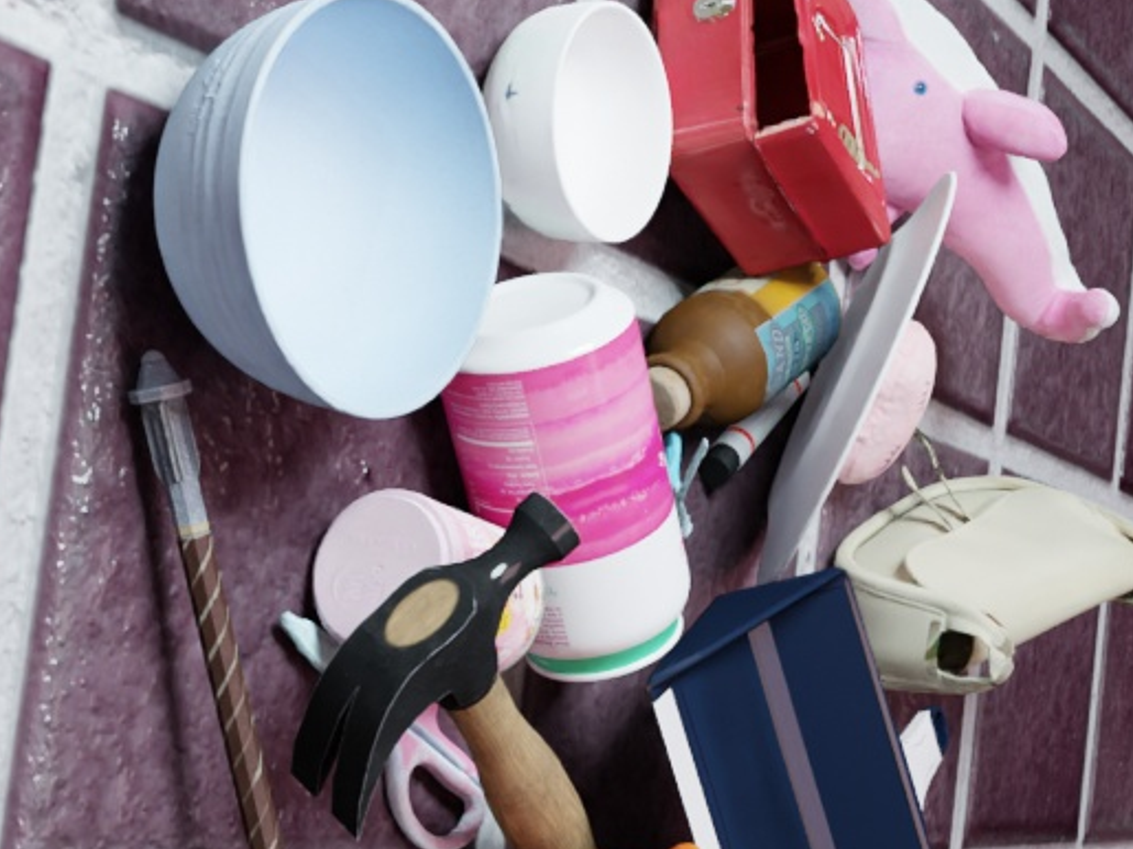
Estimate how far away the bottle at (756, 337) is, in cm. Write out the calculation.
Opposite edges: (646, 336), (837, 335)
Physical size: about 9.7 cm
Apparent size = sqrt((837 - 646)^2 + (336 - 335)^2) = 191 px
Focal length: about 2020 px
Depth = focal length * physical size / apparent size = 2020 * 9.7 / 191 = 102.6 cm
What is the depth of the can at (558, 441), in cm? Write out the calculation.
Opposite edges: (524, 274), (609, 679)
Physical size: about 18.0 cm
Apparent size = sqrt((609 - 524)^2 + (679 - 274)^2) = 414 px
Depth = focal length * physical size / apparent size = 2020 * 18.0 / 414 = 87.8 cm
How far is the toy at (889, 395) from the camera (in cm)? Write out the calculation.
Opposite edges: (922, 322), (850, 485)
Physical size: about 10.7 cm
Apparent size = sqrt((922 - 850)^2 + (485 - 322)^2) = 178 px
Depth = focal length * physical size / apparent size = 2020 * 10.7 / 178 = 121.4 cm
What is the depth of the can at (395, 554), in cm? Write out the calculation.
Opposite edges: (314, 555), (543, 596)
Physical size: about 9.4 cm
Apparent size = sqrt((543 - 314)^2 + (596 - 555)^2) = 233 px
Depth = focal length * physical size / apparent size = 2020 * 9.4 / 233 = 81.5 cm
